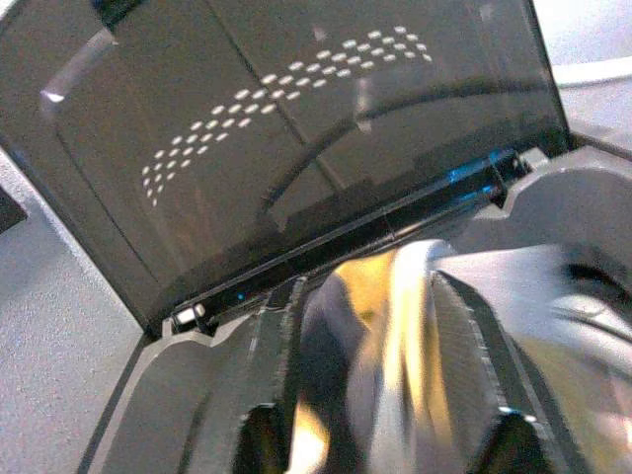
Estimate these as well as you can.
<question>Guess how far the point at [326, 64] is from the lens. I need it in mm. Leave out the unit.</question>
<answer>293</answer>
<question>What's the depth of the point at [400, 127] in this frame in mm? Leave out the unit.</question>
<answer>311</answer>
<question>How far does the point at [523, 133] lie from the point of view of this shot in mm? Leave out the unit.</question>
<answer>308</answer>
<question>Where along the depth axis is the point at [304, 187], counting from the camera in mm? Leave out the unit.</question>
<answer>329</answer>
